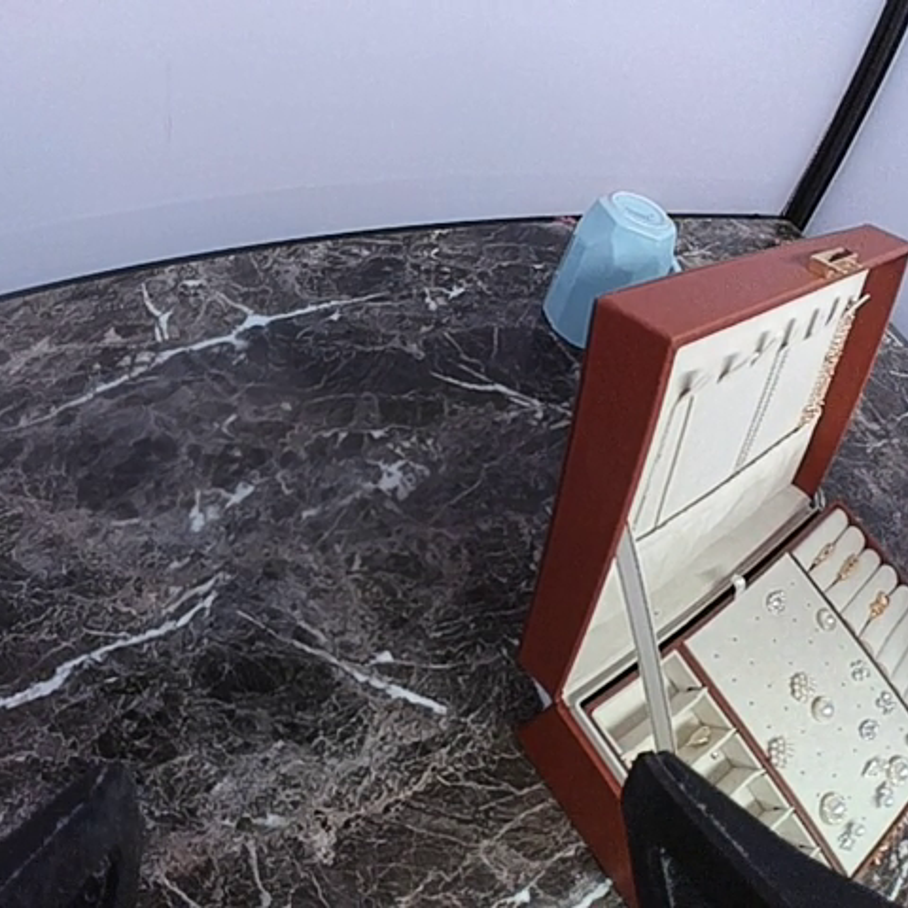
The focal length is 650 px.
If I flick the light-blue mug sideways toward whichever left-or-right border of the image is closest, does it go left or right?

right

Drag the light-blue mug horizontally toward the nearest side edge of the frame. Which of its sides is at the back, right or left?

left

